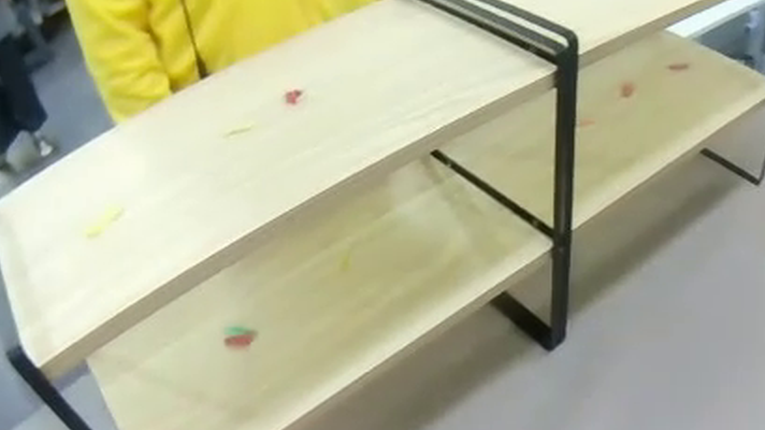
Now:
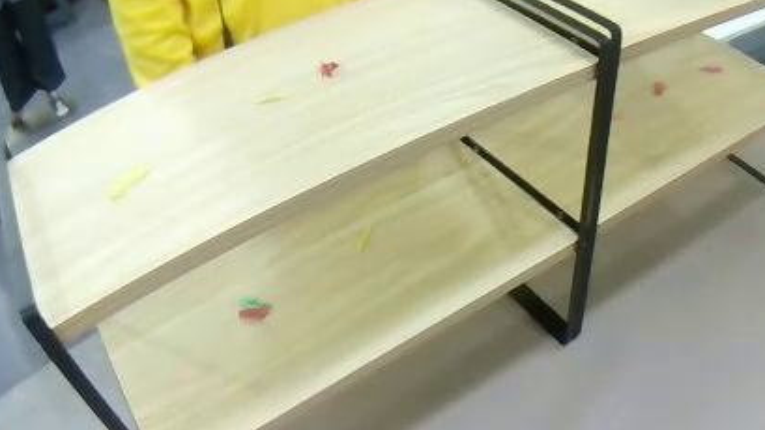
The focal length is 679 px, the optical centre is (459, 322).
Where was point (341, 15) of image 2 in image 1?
[304, 42]
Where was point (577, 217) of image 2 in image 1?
[550, 224]
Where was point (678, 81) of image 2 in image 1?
[645, 81]
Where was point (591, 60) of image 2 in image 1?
[550, 69]
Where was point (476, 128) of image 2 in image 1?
[441, 143]
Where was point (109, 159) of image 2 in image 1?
[86, 199]
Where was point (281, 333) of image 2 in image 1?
[267, 358]
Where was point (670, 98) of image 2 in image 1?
[639, 98]
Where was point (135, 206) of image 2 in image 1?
[113, 243]
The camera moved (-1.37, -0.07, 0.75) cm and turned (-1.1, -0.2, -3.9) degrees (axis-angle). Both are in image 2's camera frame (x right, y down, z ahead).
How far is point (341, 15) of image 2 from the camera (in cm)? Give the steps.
In image 1: (304, 42)
Lens distortion: too large to triangulate
Depth by eye ≈ 50.9 cm
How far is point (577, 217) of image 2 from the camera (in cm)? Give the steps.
In image 1: (550, 224)
Lens distortion: small
Corrected for the turn = (550, 224) rotated by (1.1, 0.2, 3.9) degrees = (560, 217)
Parallax in x = 560 − 577 = -17 px
Pixels from centre = 560 − 459 = 101 px
Depth = (focal length × move right − pixels from centre × move ahead) / parallax = (679 × (-1.37) − 101 × 0.75) / (-17) = (-930.23 − 75.75) / (-17) = -1005.98 / (-17) = 59.2 cm
